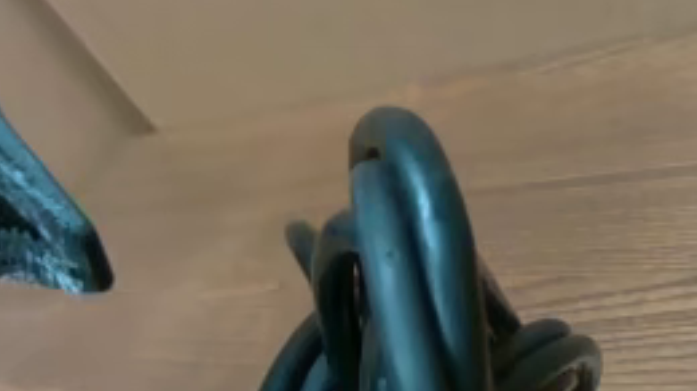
Using depth, how far is the spot at pixel (390,89) from the spot at pixel (199,143)?
Answer:
roughly 27.5 centimetres
How far does the spot at pixel (400,325) lie from the point of view of this shot?
Answer:
roughly 7.2 centimetres
For this image, determine the depth of the spot at pixel (162,164).
Answer:
roughly 105.2 centimetres
How far is the spot at pixel (623,116) from where the picture was taken?
Answer:
roughly 63.0 centimetres
quick check: the spot at pixel (199,143) or the spot at pixel (628,108) closer to cam?
Answer:
the spot at pixel (628,108)
I'm checking: the spot at pixel (416,108) further than 200 centimetres from the camera? Write 1 for yes and 0 for no.
Answer:
0
What's the camera depth reading for the spot at pixel (390,89)?
Answer:
roughly 86.7 centimetres
